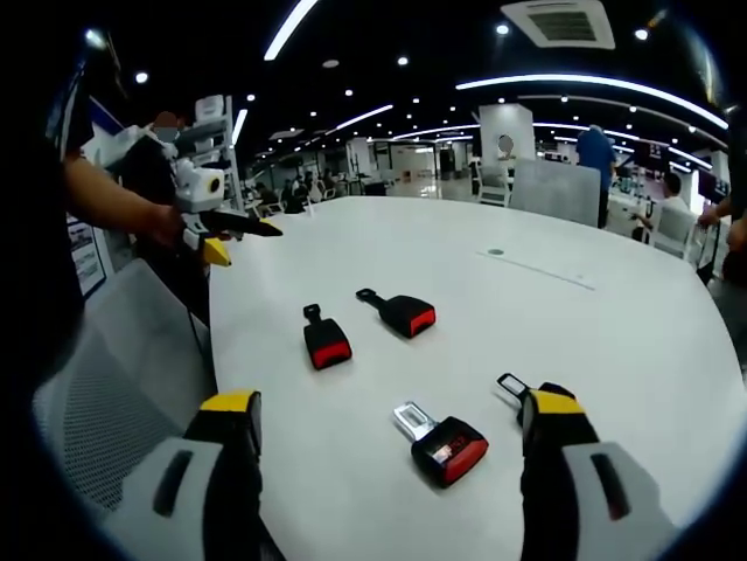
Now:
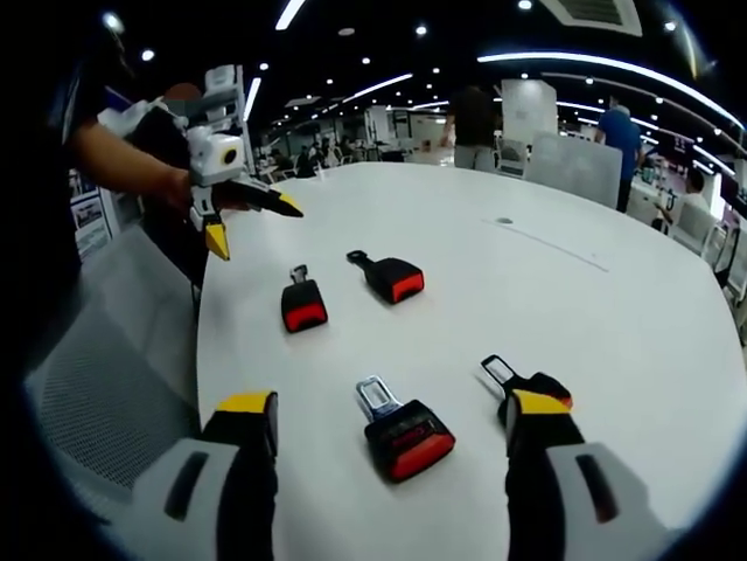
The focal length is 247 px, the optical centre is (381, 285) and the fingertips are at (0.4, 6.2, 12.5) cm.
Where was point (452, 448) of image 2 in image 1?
[486, 451]
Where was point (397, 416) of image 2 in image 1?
[437, 432]
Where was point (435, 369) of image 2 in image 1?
[458, 391]
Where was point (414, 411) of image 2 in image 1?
[452, 426]
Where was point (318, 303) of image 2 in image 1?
[343, 341]
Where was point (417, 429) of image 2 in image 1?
[457, 440]
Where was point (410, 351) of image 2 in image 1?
[433, 377]
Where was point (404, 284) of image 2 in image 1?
[419, 320]
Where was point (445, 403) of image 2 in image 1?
[472, 418]
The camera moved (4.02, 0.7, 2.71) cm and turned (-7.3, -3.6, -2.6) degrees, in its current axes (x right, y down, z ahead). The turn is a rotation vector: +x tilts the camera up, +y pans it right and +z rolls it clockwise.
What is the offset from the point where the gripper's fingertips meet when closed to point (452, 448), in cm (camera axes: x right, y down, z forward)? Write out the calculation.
Same point in image 1: (486, 451)
Lens distortion: too large to triangulate
Depth by eye ≈ 13.5 cm
Right of the camera ≈ 4.7 cm
Down from the camera ≈ 10.9 cm
Offset = (right, down, depth) - fingertips = (4.7, 10.9, 13.5) - (0.4, 6.2, 12.5) = (4.3, 4.7, 1.0) cm
Between the fingers? no
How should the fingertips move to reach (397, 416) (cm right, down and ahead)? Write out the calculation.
Same point in image 1: (437, 432)
Lens distortion: too large to triangulate
Depth by eye ≈ 14.7 cm
Right of the camera ≈ 1.0 cm
Down from the camera ≈ 8.6 cm
Offset = (right, down, depth) - fingertips = (1.0, 8.6, 14.7) - (0.4, 6.2, 12.5) = (0.6, 2.4, 2.2) cm
Between the fingers? no
